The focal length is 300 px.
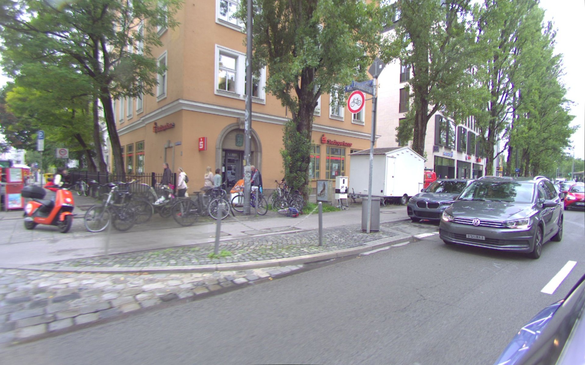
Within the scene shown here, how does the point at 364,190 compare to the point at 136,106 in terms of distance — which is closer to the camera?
the point at 364,190

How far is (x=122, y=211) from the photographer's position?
517cm

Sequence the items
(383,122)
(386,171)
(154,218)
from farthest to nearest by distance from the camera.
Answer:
(383,122) > (386,171) > (154,218)

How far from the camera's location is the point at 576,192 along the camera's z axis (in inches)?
662

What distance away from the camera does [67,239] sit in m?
6.34

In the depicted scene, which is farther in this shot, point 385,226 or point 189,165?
point 189,165

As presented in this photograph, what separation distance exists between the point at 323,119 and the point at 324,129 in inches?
25.9

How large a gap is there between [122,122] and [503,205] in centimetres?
2841

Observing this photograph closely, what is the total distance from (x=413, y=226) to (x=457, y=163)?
35183 millimetres

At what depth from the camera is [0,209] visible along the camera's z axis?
11014 millimetres

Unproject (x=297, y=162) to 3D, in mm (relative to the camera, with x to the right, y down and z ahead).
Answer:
(355, -631, 12186)

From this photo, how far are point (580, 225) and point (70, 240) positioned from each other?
15.1 metres

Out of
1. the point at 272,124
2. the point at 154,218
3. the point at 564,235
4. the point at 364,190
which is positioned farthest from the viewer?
the point at 272,124

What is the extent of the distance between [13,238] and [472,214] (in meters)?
10.0

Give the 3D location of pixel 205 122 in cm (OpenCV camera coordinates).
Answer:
(-445, -290, 1613)

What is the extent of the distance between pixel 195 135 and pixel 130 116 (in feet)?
38.6

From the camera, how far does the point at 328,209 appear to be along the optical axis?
40.6 ft

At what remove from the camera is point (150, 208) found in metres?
5.43

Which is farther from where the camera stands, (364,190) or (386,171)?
(364,190)

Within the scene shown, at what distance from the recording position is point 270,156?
18.9m

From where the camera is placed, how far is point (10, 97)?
1920 cm

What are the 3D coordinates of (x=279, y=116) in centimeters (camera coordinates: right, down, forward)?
(-56, -379, 1897)

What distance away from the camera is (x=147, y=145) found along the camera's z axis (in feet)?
65.9
